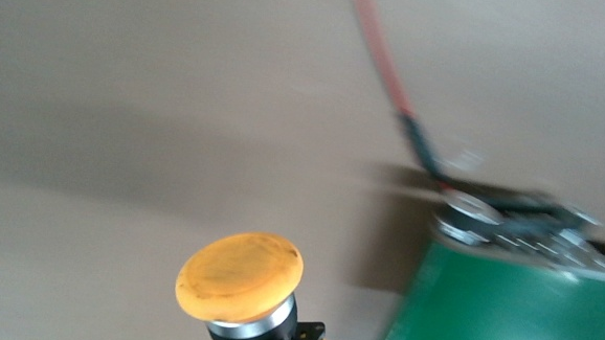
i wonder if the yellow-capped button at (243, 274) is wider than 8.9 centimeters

No.

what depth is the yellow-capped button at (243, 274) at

About 12.0 centimeters.

